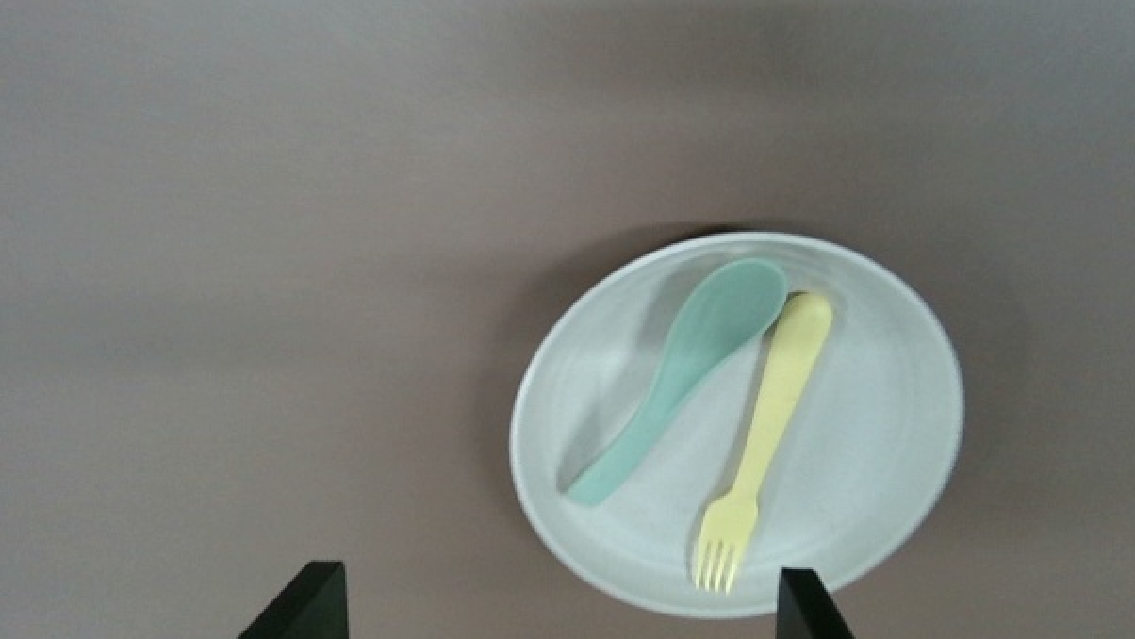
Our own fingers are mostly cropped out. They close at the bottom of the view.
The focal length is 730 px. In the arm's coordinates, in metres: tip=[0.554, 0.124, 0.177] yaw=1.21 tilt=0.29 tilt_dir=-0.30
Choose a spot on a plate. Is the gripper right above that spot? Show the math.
Plate: at (864, 458)
Where the gripper would land: (577, 334)
Offset right in the image ≈ 0.137 m
Offset up in the image ≈ -0.071 m
Image right, in the arm's axes = (cos(yaw), sin(yaw)) = (cos(1.21), sin(1.21)) = (0.353, 0.936)
Image up, in the arm's axes = (-sin(yaw), cos(yaw)) = (-0.936, 0.353)
Move = offset right · image right + offset up · image up = 0.137 · (0.353, 0.936) + (-0.071) · (-0.936, 0.353) = (0.115, 0.103) m
Goal = tip + move = (0.554, 0.124) + (0.115, 0.103) = (0.669, 0.227) m
Length of the move = √(0.115² + 0.103²) = 0.154 m
Lined up (within 0.02 m)? 0.154 ≥ 0.02, so no
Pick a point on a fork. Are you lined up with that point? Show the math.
Fork: at (806, 317)
Where the gripper would land: (577, 334)
Offset right in the image ≈ 0.101 m
Offset up in the image ≈ 0.004 m
Image right, in the arm's axes = (cos(yaw), sin(yaw)) = (cos(1.21), sin(1.21)) = (0.353, 0.936)
Image up, in the arm's axes = (-sin(yaw), cos(yaw)) = (-0.936, 0.353)
Move = offset right · image right + offset up · image up = 0.101 · (0.353, 0.936) + 0.004 · (-0.936, 0.353) = (0.032, 0.096) m
Goal = tip + move = (0.554, 0.124) + (0.032, 0.096) = (0.586, 0.220) m
Length of the move = √(0.032² + 0.096²) = 0.101 m
Lined up (within 0.02 m)? 0.101 ≥ 0.02, so no
